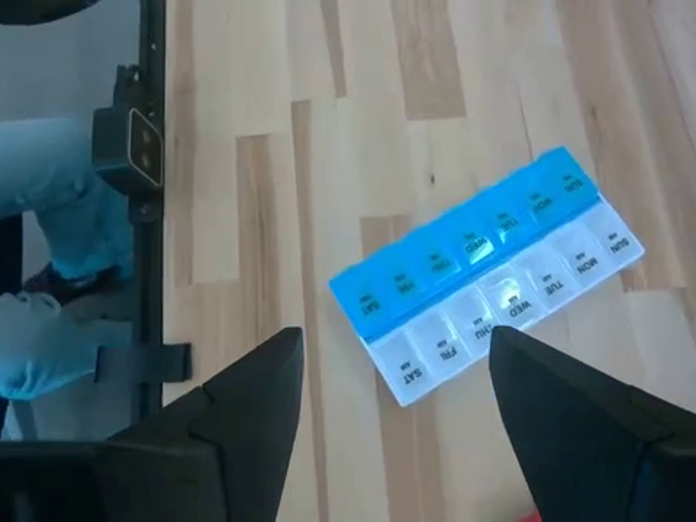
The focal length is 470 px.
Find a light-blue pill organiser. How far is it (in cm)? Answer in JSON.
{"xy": [489, 290], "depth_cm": 29.6}
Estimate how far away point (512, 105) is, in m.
0.364
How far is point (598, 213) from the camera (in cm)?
30.7
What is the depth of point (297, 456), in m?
0.304
